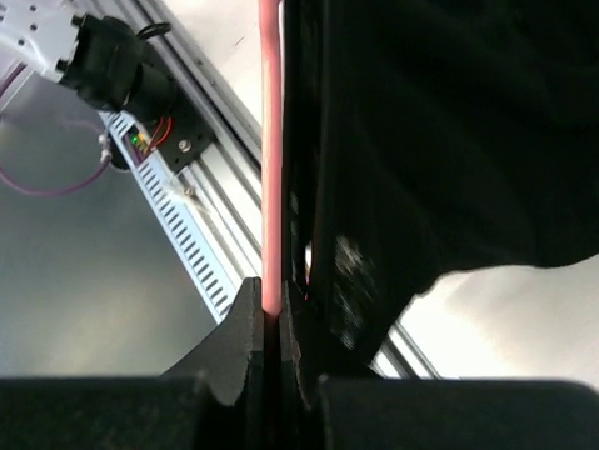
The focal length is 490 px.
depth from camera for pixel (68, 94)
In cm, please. About 69.5 cm.
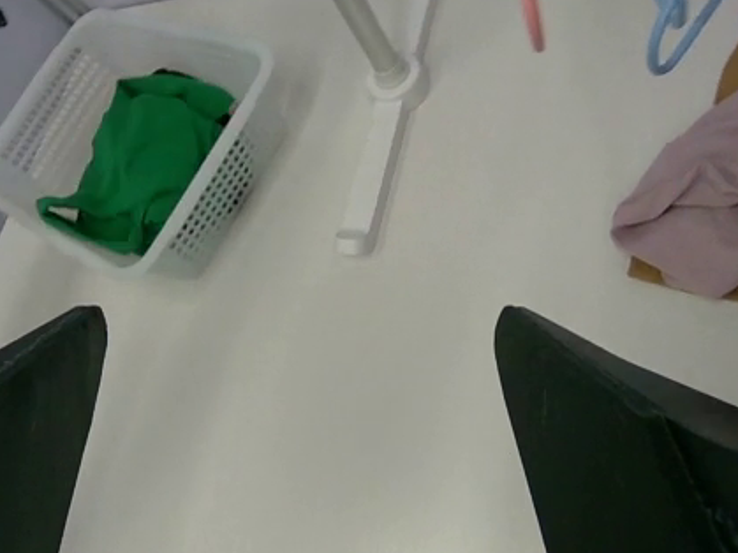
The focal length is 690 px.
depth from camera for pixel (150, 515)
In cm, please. About 60.9 cm.
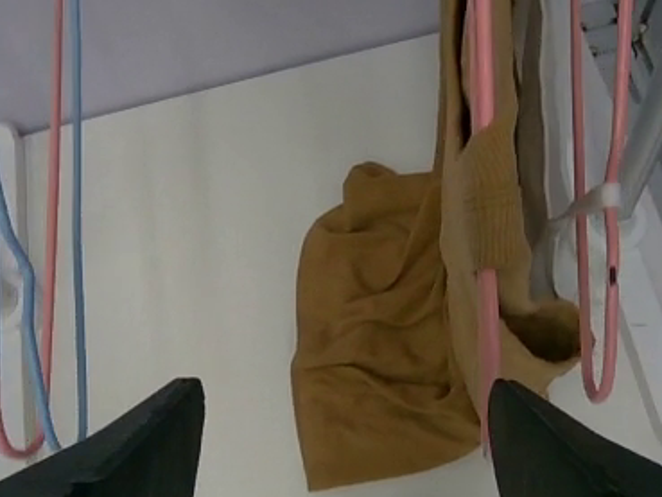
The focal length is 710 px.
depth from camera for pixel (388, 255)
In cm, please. About 58.9 cm.
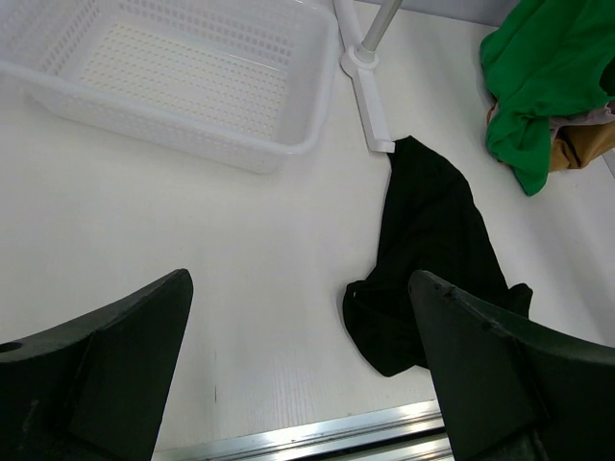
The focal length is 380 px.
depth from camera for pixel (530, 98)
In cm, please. About 60.8 cm.
